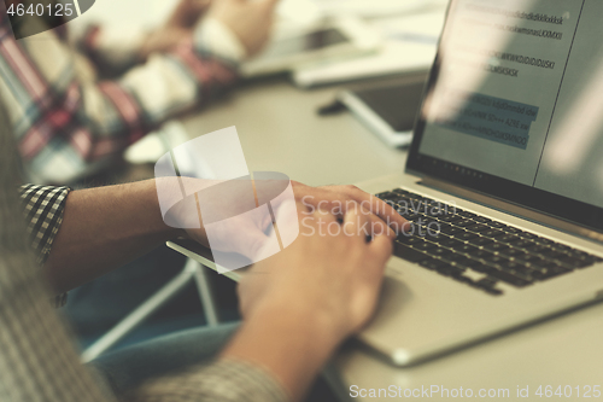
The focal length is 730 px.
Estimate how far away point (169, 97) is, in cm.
93.5
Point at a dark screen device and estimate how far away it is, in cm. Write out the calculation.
Pixel: (387, 109)
Opposite edges: (339, 98), (415, 115)
Span in the image = sqrt((415 - 339)^2 + (115 - 98)^2) = 78 px
True span: about 9.2 cm
Distance from the camera = focal length * true span / span in the image = 730 * 9.2 / 78 = 86.1 cm
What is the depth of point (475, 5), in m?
0.67
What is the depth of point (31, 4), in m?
0.84
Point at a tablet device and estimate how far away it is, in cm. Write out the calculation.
Pixel: (314, 47)
Opposite edges: (241, 67), (376, 33)
Span in the image = sqrt((376 - 241)^2 + (67 - 33)^2) = 139 px
True span: about 20.6 cm
Distance from the camera = focal length * true span / span in the image = 730 * 20.6 / 139 = 108.2 cm
